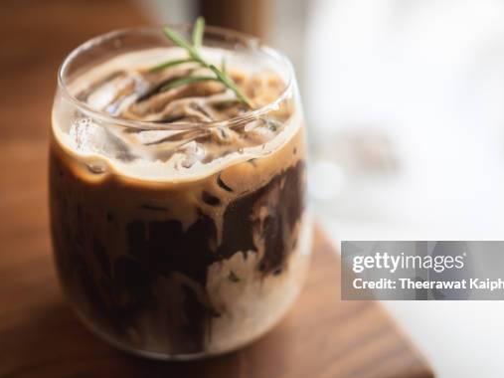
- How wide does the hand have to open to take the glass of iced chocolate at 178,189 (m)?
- 0.081 metres
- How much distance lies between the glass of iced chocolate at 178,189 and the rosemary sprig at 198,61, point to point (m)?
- 0.051 metres
